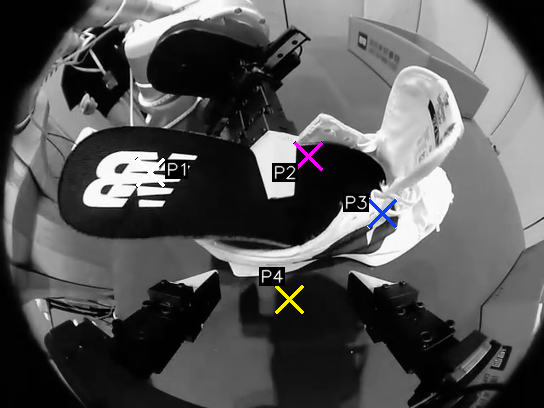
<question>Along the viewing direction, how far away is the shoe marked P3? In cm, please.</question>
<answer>11</answer>
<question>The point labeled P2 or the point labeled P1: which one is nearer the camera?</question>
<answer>point labeled P1</answer>
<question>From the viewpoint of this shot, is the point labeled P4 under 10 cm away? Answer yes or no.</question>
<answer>No</answer>
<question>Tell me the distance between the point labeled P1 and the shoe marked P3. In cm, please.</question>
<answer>13</answer>
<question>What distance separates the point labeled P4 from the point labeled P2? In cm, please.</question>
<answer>15</answer>
